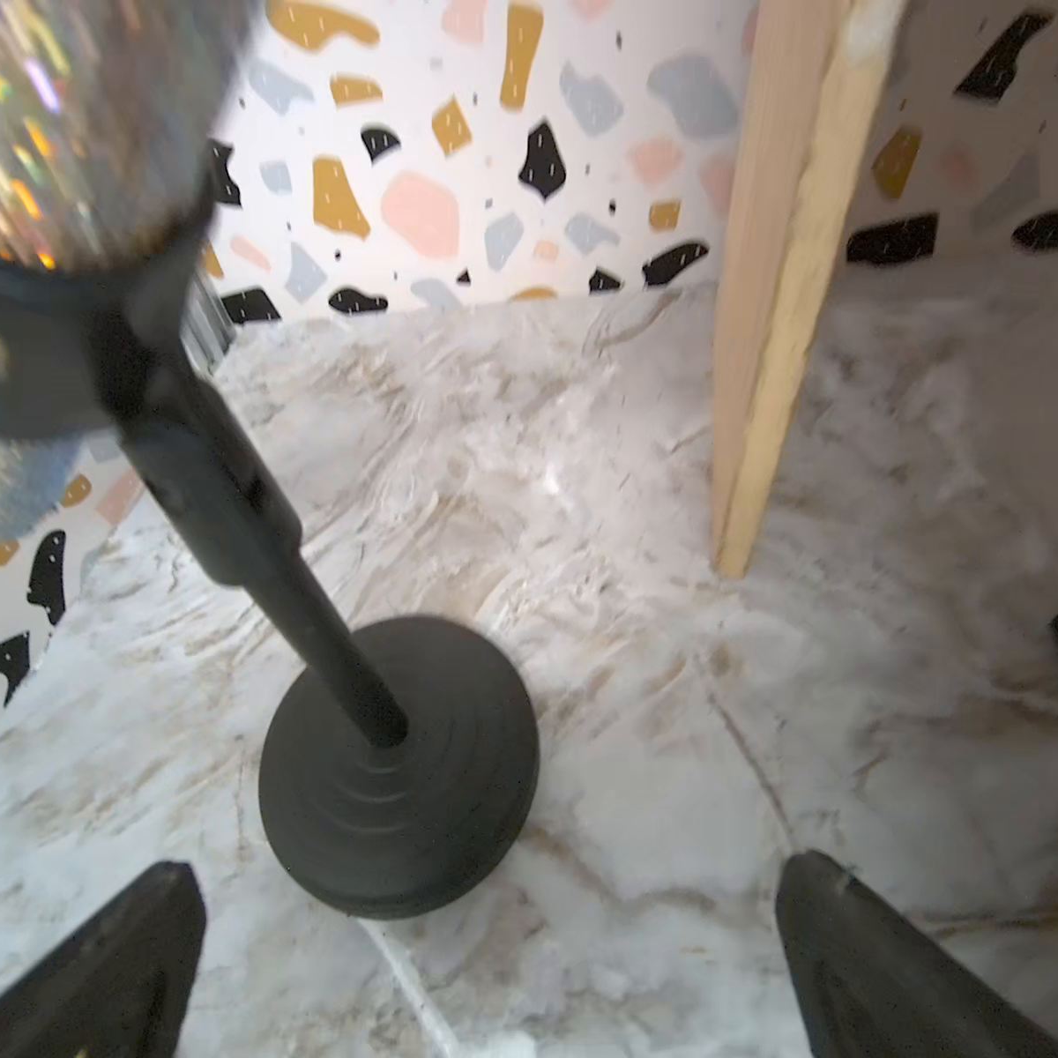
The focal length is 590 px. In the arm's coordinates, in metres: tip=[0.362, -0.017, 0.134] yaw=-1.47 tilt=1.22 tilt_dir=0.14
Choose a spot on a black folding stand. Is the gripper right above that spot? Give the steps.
Black folding stand: at (399, 755)
Going straight down, the gripper lands at: (541, 1010)
Offset right in the picture ≈ -0.047 m
Offset up in the picture ≈ 0.071 m
Picture right, in the arm's axes = (cos(yaw), sin(yaw)) = (cos(-1.47), sin(-1.47)) = (0.101, -0.995)
Picture up, in the arm's axes = (-sin(yaw), cos(yaw)) = (0.995, 0.101)
Move = offset right × picture right + offset up × picture up = -0.047 × (0.101, -0.995) + 0.071 × (0.995, 0.101) = (0.066, 0.054) m
Goal = tip + move = (0.362, -0.017) + (0.066, 0.054) = (0.428, 0.037) m
Length of the move = √(0.066² + 0.054²) = 0.085 m
Lined up (within 0.02 m)? 0.085 ≥ 0.02, so no
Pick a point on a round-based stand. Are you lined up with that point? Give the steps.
Round-based stand: at (388, 828)
Going straight down, the gripper lands at: (541, 1010)
Offset right in the picture ≈ -0.049 m
Offset up in the picture ≈ 0.047 m
Picture right, in the arm's axes = (cos(yaw), sin(yaw)) = (cos(-1.47), sin(-1.47)) = (0.101, -0.995)
Picture up, in the arm's axes = (-sin(yaw), cos(yaw)) = (0.995, 0.101)
Move = offset right × picture right + offset up × picture up = -0.049 × (0.101, -0.995) + 0.047 × (0.995, 0.101) = (0.042, 0.054) m
Goal = tip + move = (0.362, -0.017) + (0.042, 0.054) = (0.404, 0.037) m
Length of the move = √(0.042² + 0.054²) = 0.068 m
Lined up (within 0.02 m)? 0.068 ≥ 0.02, so no
